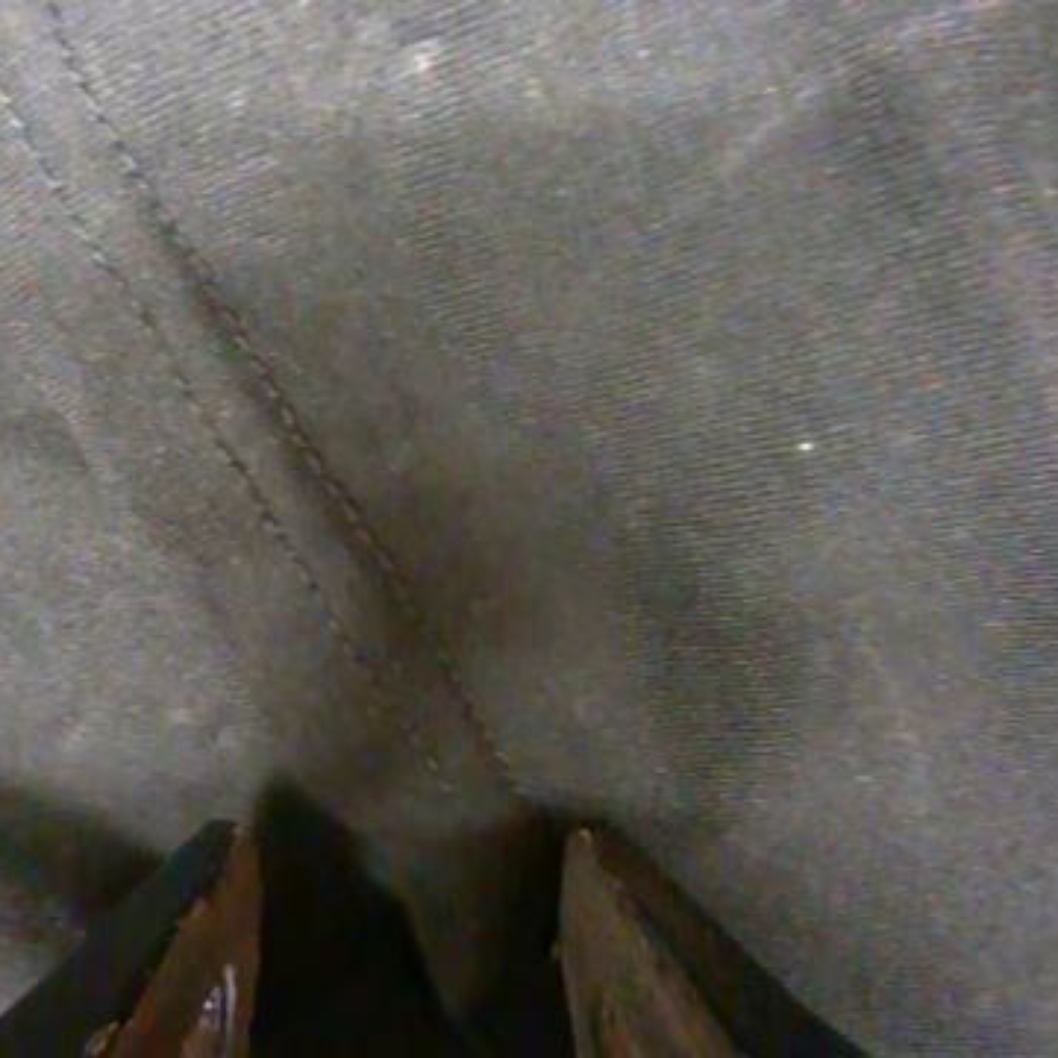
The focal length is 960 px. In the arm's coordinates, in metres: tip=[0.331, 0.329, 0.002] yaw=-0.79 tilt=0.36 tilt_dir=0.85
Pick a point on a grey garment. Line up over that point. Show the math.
Grey garment: pixel (477, 415)
Where the gripper would land: (404, 872)
Error right in the picture ≈ 0.007 m
Error up in the picture ≈ 0.045 m
Picture right, in the arm's axes = (cos(yaw), sin(yaw)) = (cos(-0.79), sin(-0.79)) = (0.704, -0.710)
Picture up, in the arm's axes = (-sin(yaw), cos(yaw)) = (0.710, 0.704)
Move = error right * picture right + error up * picture up = 0.007 * (0.704, -0.710) + 0.045 * (0.710, 0.704) = (0.037, 0.027) m
New position = tip + move = (0.331, 0.329) + (0.037, 0.027) = (0.368, 0.356) m
Distance to move = sqrt(0.037^2 + 0.027^2) = 0.046 m
Already lined up (within 0.02 m)? 0.046 >= 0.02, so no
